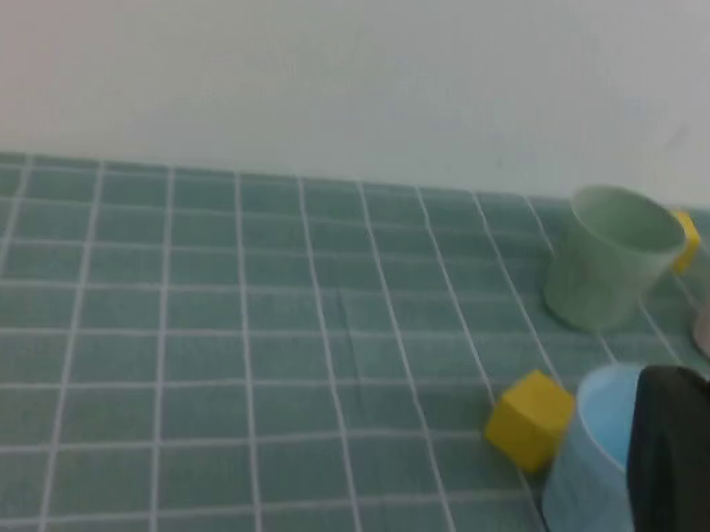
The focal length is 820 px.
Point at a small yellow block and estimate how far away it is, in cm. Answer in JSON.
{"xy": [530, 421], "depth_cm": 44.8}
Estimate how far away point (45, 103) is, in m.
0.59
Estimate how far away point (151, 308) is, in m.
0.51
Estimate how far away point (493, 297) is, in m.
0.59
